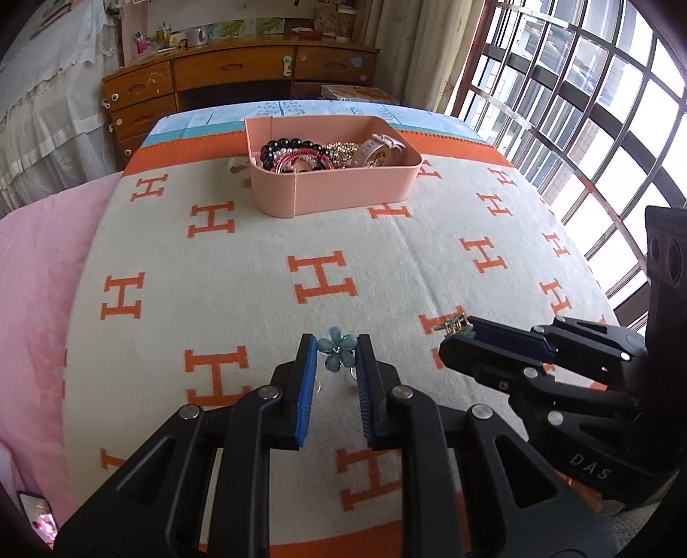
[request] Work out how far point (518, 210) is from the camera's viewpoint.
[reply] The camera is 0.316 m from point (518, 210).
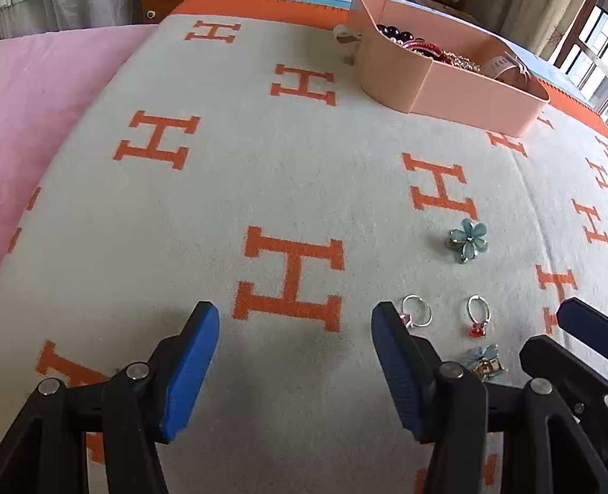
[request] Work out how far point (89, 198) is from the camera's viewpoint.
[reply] The camera is 0.146 m from point (89, 198).
